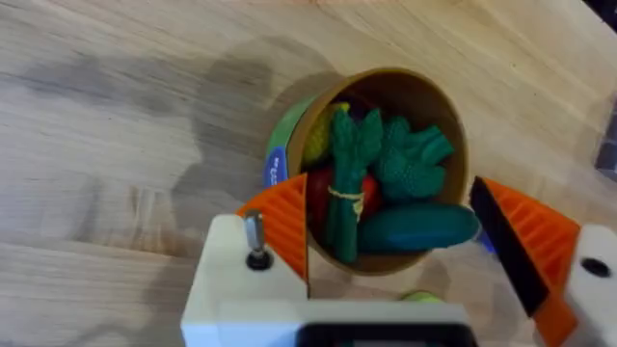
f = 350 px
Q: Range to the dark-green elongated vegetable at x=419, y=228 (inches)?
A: 9.2 inches
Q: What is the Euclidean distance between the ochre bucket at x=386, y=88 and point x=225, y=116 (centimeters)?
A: 12.4 centimeters
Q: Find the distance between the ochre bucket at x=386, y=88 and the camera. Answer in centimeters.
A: 25.4 centimeters
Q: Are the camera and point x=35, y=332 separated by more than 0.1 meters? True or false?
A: true
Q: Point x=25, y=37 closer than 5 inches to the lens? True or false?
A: false
